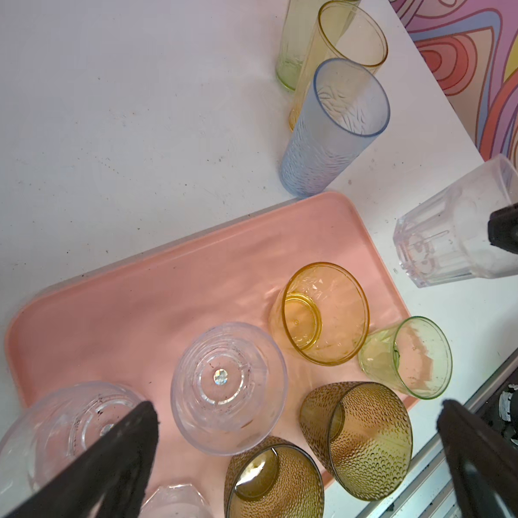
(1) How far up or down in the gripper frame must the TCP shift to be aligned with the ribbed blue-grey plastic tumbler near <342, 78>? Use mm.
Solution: Up by 104 mm.
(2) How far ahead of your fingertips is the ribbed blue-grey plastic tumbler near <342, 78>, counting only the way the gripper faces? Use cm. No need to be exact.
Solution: ~27 cm.
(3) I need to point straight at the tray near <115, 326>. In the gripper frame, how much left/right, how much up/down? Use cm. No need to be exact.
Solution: Left by 17 cm / down by 9 cm.
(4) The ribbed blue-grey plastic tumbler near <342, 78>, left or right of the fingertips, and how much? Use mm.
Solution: Right by 47 mm.
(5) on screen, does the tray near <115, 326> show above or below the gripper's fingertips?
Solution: Above.
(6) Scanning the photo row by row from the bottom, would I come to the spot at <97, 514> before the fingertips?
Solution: Yes.
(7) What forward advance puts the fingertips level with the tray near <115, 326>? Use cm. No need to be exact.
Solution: ~15 cm.
